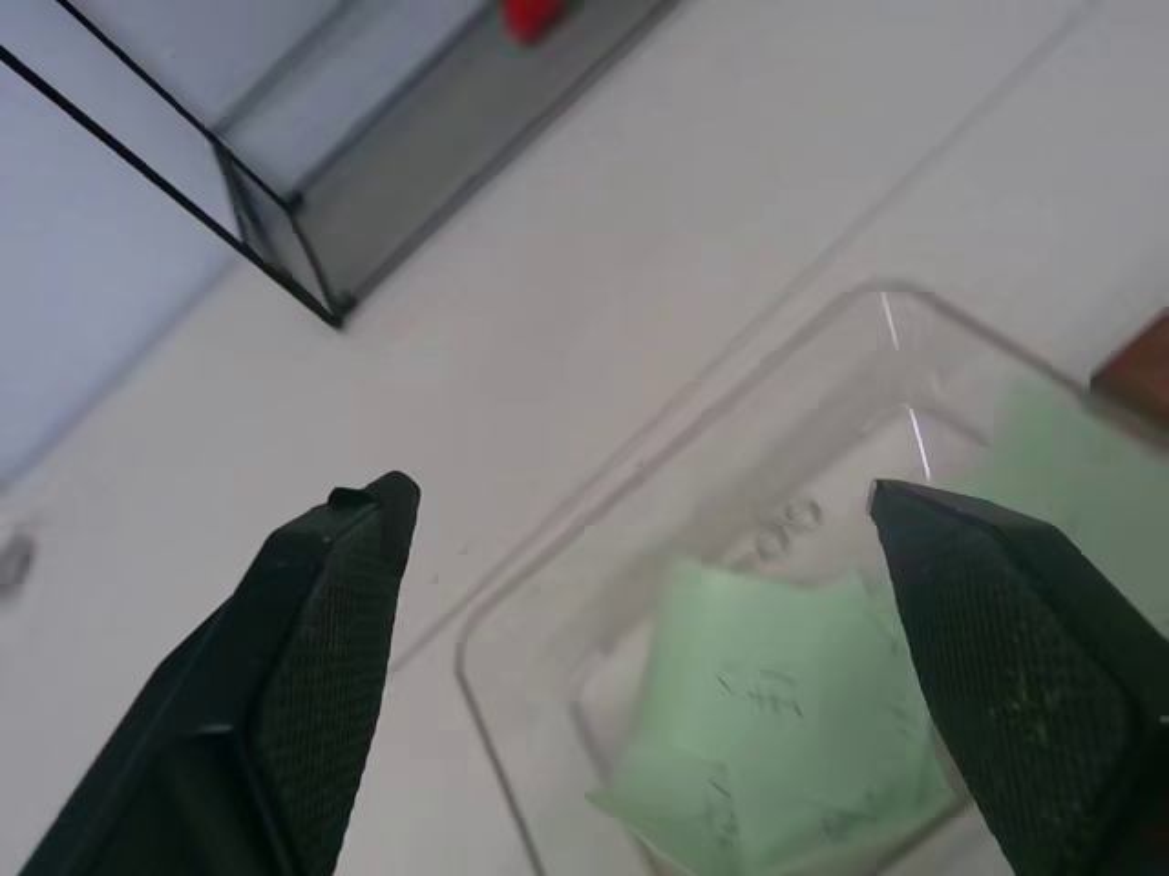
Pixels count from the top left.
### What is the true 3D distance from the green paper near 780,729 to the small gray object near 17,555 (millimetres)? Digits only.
526

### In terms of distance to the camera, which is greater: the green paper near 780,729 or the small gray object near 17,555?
small gray object

